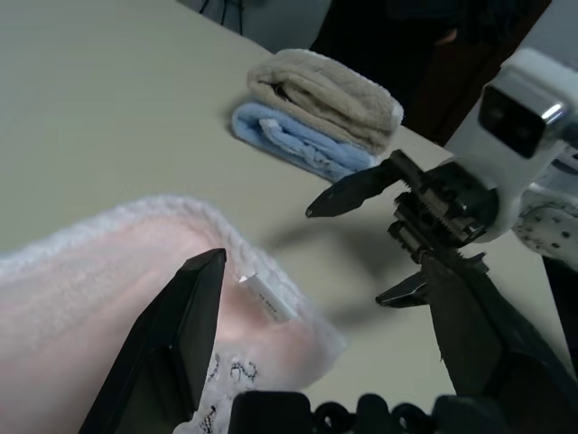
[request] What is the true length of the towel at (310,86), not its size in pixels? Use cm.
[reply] 15.4 cm.
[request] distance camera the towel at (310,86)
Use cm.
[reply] 36.4 cm.
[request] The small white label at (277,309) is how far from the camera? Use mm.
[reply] 161 mm.
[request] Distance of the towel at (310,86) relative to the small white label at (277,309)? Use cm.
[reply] 27.0 cm.
